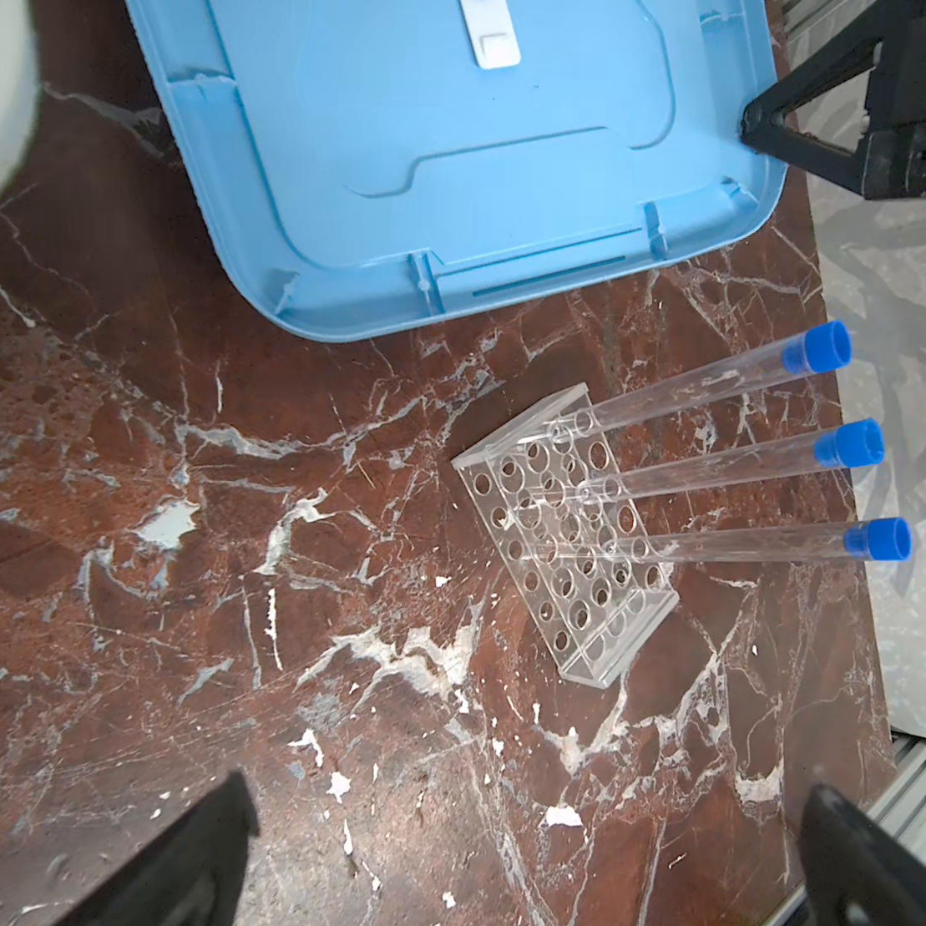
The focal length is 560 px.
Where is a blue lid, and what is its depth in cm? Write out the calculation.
Pixel: (411, 185)
Edges: (188, 170), (784, 170)
Size in pixels = 784 - 188 = 596 px
Physical size ~ 24.9 cm
Depth = focal length * physical size / size in pixels = 560 * 24.9 / 596 = 23.4 cm
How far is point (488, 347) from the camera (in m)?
0.310
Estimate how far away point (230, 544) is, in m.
0.228
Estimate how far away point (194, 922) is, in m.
0.082
